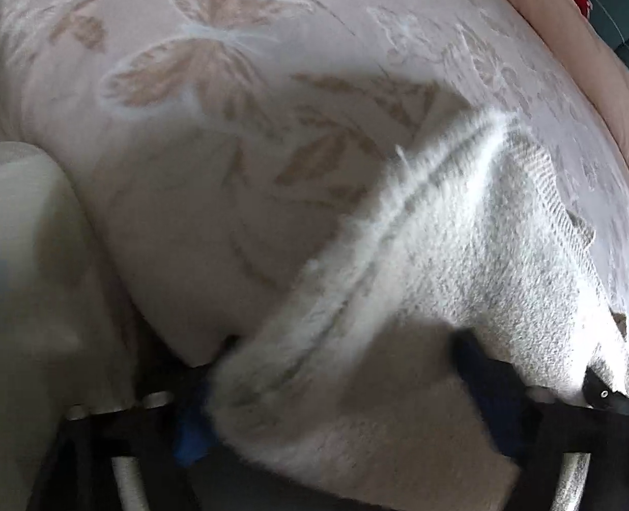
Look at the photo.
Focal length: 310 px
the butterfly bedspread at 196,71 z-depth	0.116 m.
measured depth of point 175,220	0.100 m.
point 188,25 depth (from camera)	0.120 m.
camera-to-point 204,22 distance	0.124 m.
nearer to lens (point 362,21 / point 245,100)	Point 245,100.
point 175,220 ↔ the butterfly bedspread at 196,71 distance	0.072 m.
